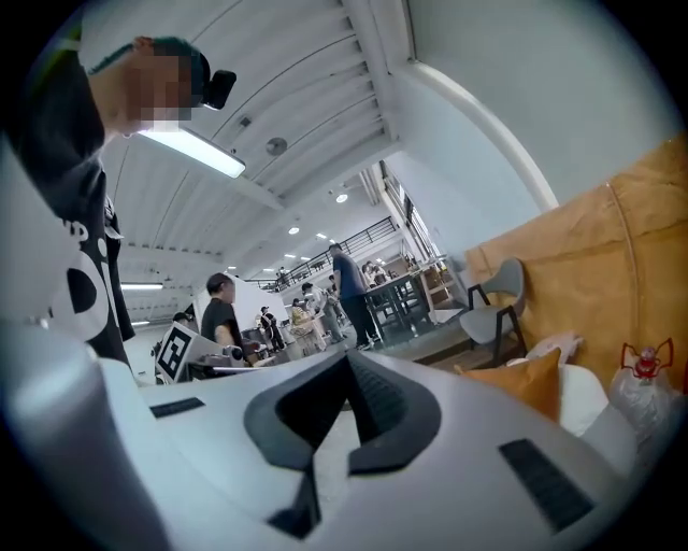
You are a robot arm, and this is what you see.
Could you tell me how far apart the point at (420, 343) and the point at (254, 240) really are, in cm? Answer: 297.5 cm
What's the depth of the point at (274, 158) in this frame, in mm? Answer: Somewhere near 1622 mm.
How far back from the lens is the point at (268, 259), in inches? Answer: The point at (268, 259) sits about 183.8 in away.
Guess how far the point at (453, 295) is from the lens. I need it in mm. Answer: That's 2477 mm.
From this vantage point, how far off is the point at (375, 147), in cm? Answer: That's 186.8 cm.
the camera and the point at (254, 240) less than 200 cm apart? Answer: no
